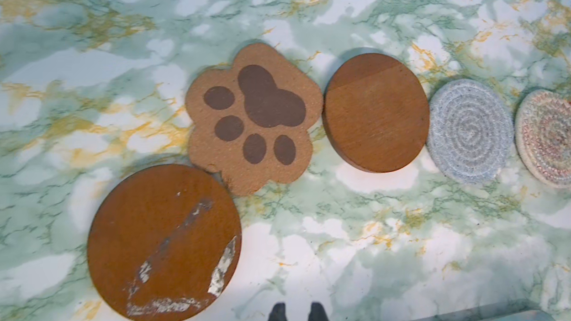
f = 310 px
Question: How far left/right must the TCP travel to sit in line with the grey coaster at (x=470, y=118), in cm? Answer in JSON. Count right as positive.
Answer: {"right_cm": 18.8}

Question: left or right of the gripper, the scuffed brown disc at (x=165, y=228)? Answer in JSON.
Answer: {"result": "left"}

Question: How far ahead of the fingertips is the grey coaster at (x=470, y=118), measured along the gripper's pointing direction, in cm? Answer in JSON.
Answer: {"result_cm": 23.9}

